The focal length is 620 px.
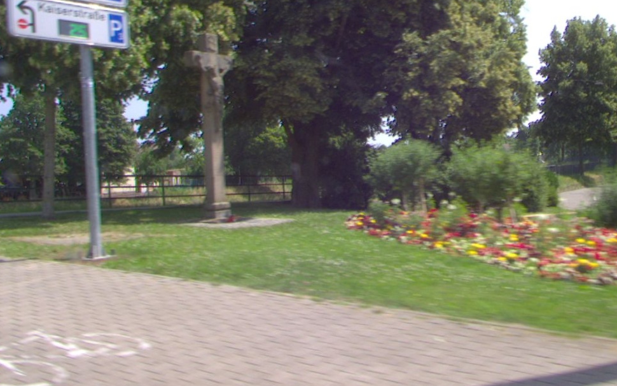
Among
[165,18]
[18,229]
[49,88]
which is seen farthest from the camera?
[165,18]

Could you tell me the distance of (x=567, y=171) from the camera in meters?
57.5

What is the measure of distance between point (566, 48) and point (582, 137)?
734 cm

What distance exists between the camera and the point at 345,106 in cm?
1933

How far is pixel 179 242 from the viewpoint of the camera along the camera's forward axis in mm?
9551

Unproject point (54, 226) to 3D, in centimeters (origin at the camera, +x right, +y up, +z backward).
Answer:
(-472, -58, -1253)

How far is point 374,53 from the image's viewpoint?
1768 cm

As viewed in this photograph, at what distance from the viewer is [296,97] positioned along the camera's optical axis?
1616 cm

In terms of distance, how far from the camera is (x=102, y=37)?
8719mm

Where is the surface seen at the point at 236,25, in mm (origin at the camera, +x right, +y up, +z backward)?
(-1734, 4002, -15652)

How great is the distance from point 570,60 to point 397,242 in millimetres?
47774

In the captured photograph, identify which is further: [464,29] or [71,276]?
[464,29]

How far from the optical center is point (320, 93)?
17.4 m

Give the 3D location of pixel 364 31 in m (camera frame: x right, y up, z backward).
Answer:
(1.91, 5.29, -21.02)

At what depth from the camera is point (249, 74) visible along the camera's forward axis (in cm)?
1680

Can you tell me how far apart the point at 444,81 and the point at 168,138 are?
1056 centimetres

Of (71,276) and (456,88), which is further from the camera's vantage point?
(456,88)

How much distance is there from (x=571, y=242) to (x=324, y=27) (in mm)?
11052

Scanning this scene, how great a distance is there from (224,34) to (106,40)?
620 centimetres

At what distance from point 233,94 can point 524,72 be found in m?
17.3

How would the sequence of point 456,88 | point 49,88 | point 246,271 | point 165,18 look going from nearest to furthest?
point 246,271
point 49,88
point 165,18
point 456,88

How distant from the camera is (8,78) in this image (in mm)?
13537

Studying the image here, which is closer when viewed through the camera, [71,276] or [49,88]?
[71,276]
